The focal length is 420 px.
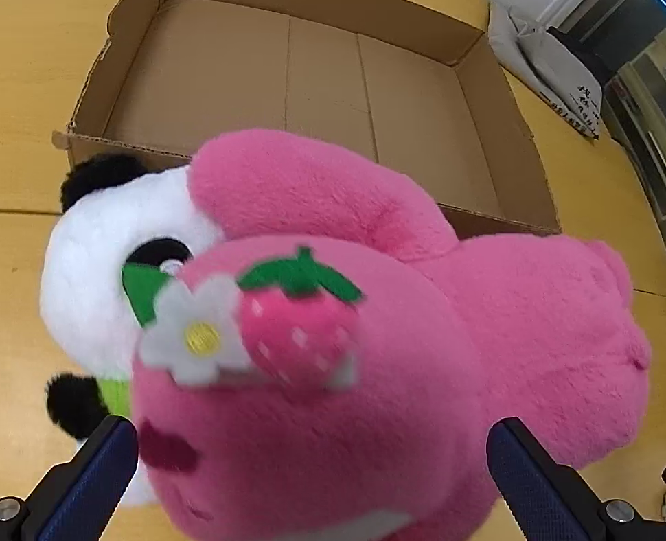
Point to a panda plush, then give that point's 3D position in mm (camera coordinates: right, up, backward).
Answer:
(99, 263), at (-105, 4, -170)

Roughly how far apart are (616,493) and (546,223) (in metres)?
0.36

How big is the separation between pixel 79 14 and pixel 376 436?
554mm

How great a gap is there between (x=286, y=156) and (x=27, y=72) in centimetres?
36.4

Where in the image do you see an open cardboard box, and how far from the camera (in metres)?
[517, 146], 0.454 metres

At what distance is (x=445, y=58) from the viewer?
56.7 cm

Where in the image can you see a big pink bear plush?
[353,373]

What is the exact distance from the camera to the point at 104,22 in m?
0.39

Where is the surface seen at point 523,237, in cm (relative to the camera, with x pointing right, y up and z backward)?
(10.3, 1.9, -21.2)

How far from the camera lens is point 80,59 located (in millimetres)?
353

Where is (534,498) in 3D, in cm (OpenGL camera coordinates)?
(4.7, -5.2, -7.9)

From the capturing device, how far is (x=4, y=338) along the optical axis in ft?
0.77

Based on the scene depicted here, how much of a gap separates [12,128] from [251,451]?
0.38 meters

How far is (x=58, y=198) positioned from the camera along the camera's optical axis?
0.29 meters

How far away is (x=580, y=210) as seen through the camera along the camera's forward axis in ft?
1.91

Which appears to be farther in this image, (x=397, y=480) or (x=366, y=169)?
(x=366, y=169)

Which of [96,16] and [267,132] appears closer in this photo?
[267,132]

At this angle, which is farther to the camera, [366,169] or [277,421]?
[366,169]

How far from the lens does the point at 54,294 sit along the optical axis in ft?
0.55

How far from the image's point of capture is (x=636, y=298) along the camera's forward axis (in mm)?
569
